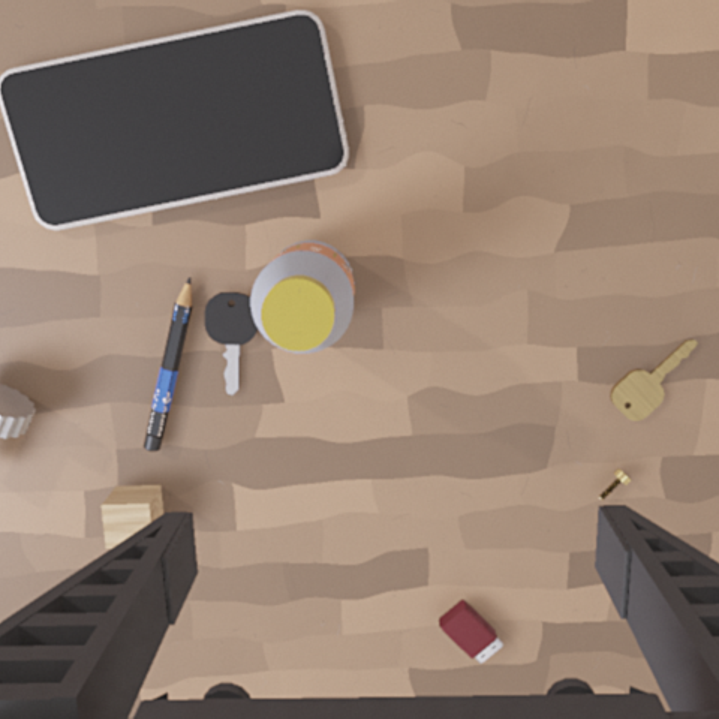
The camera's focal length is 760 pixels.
**Question:** how much to nudge the hand left or right for the key at pixel [229, 330]
In cm, please. Roughly is fine.
**Answer:** 9 left

**Question:** Tell me whether the pencil is left or right of the end effector.
**Answer:** left

**Question:** The phone — how much sideways and how much up or down to line up in cm? Roughly is fine.
**Answer:** 11 left, 8 up

